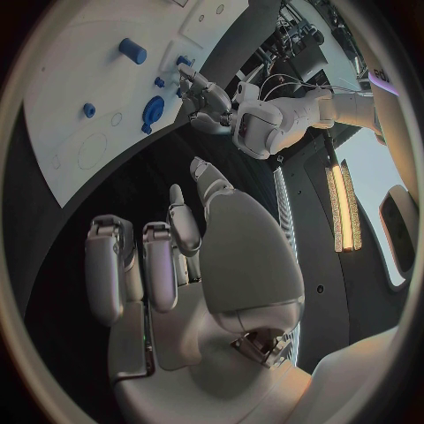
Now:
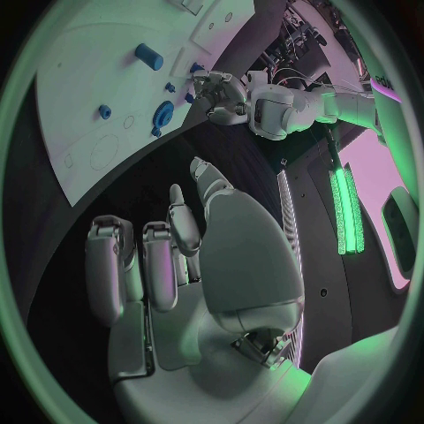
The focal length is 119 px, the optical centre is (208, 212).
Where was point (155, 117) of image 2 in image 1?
[144, 114]
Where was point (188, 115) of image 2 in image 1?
[180, 111]
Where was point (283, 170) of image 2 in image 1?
[279, 168]
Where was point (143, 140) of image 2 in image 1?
[133, 138]
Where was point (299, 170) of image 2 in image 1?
[295, 167]
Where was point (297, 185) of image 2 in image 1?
[293, 182]
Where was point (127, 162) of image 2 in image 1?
[117, 161]
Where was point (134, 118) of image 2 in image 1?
[122, 115]
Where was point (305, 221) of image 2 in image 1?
[301, 218]
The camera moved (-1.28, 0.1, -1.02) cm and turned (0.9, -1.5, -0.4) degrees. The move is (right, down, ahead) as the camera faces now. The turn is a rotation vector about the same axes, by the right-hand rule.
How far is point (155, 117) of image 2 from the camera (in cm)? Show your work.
Same point in image 1: (144, 114)
Lens distortion: too large to triangulate
Depth by eye: about 22.3 cm
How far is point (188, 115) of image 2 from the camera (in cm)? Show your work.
Same point in image 1: (180, 111)
Lens distortion: too large to triangulate
Depth by eye: about 38.9 cm
